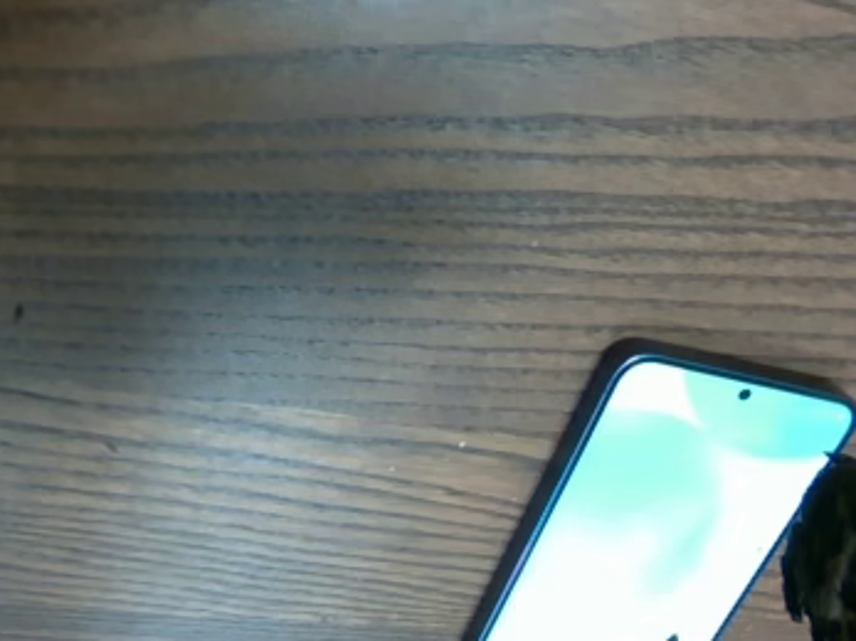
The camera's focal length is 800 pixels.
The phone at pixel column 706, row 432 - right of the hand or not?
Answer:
Yes.
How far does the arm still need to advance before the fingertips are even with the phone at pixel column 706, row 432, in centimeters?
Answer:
The phone at pixel column 706, row 432: 9.7 cm.
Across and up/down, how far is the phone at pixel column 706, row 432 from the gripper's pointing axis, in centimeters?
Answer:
The gripper should go 9.2 cm to the right and 6.4 cm down.
